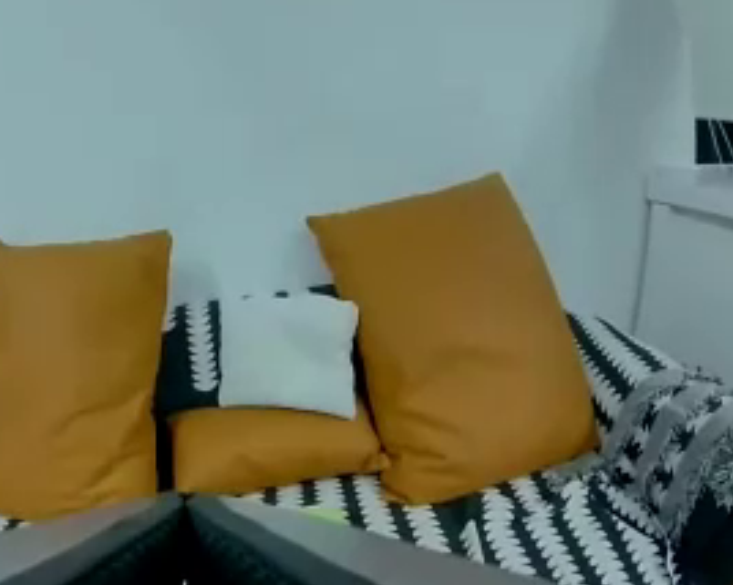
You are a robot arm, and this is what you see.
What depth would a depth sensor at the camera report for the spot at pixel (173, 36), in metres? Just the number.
0.605
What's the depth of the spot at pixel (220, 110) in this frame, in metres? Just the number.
0.671
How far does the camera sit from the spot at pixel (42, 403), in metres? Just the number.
0.464
